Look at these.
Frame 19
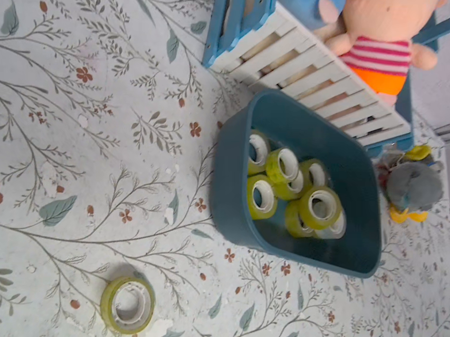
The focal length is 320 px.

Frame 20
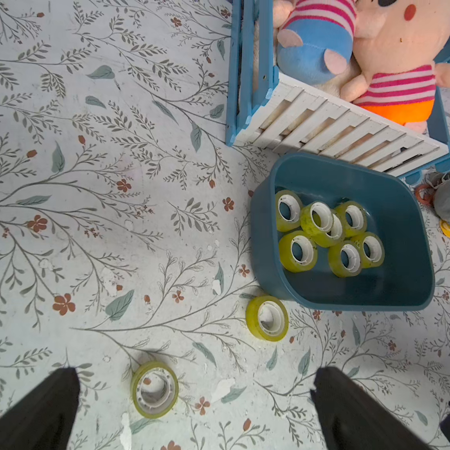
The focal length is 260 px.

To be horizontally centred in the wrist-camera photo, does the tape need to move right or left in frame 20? Right
